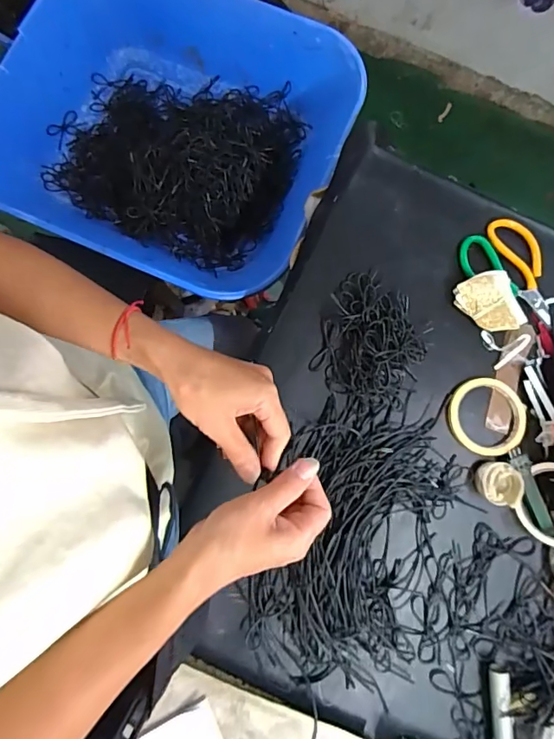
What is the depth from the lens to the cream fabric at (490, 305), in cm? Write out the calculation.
Opposite edges: (475, 274), (501, 332)
Real size parallel to the image plane ≈ 8.3 cm
Size in pixels = √((501 - 475)² + (332 - 274)²) = 64 px
Focal length ≈ 490 px
Depth = focal length × real size / size in pixels = 490 × 8.3 / 64 = 63.5 cm
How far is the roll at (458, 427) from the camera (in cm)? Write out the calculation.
Opposite edges: (486, 377), (486, 458)
Real size parallel to the image plane ≈ 10.2 cm
Size in pixels = 458 - 377 = 81 px
Depth = focal length × real size / size in pixels = 490 × 10.2 / 81 = 61.7 cm
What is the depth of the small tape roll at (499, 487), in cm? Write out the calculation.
Opposite edges: (474, 483), (524, 483)
Real size parallel to the image plane ≈ 6.0 cm
Size in pixels = 524 - 474 = 50 px
Depth = focal length × real size / size in pixels = 490 × 6.0 / 50 = 58.8 cm
